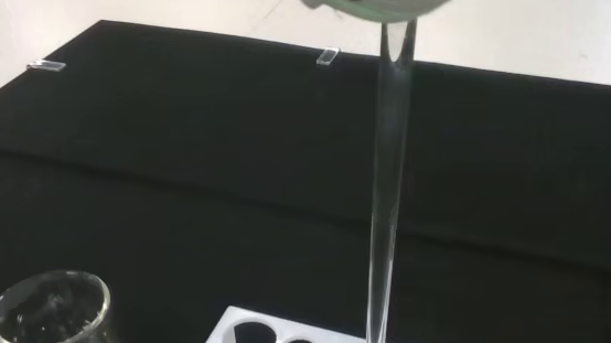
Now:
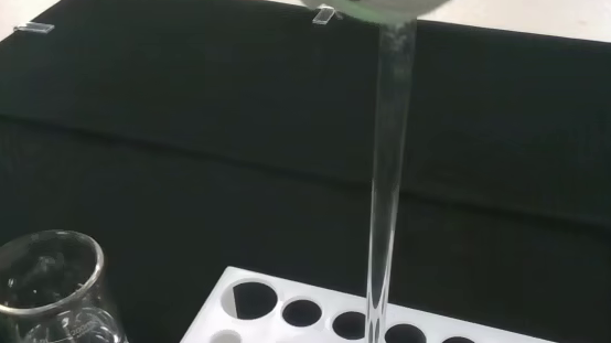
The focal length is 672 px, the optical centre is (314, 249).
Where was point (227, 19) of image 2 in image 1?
[233, 59]
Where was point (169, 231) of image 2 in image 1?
[173, 267]
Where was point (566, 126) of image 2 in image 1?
[559, 167]
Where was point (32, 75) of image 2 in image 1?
[43, 113]
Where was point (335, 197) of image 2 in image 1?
[335, 235]
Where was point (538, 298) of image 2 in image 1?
[531, 337]
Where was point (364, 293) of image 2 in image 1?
[361, 331]
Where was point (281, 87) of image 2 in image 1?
[284, 126]
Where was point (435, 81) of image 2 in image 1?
[432, 121]
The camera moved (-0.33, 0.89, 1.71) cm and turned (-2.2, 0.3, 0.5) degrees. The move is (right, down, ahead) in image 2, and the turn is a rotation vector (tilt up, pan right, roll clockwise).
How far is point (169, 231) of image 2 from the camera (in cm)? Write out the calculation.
Match in image 1: (173, 267)
Lens distortion: small
With the camera's turn undone = (173, 267) rotated by (2.2, -0.3, -0.5) degrees = (169, 242)
Disparity in y = 242 - 231 = 11 px
Pixels from centre = 242 - 249 = -7 px
Depth = (focal length * move down - pixels from centre * move ahead) / disparity = (672 * 0.89 - (-7) * 1.71) / 11 = (598.08 - (-11.97)) / 11 = 610.05 / 11 = 55.5 cm
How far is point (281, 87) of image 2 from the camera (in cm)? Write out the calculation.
Match in image 1: (284, 126)
Lens distortion: small
With the camera's turn undone = (284, 126) rotated by (2.2, -0.3, -0.5) degrees = (279, 99)
Disparity in y = 99 - 87 = 12 px
Pixels from centre = 99 - 249 = -150 px
Depth = (focal length * move down - pixels from centre * move ahead) / disparity = (672 * 0.89 - (-150) * 1.71) / 12 = (598.08 - (-256.5)) / 12 = 854.58 / 12 = 71.2 cm
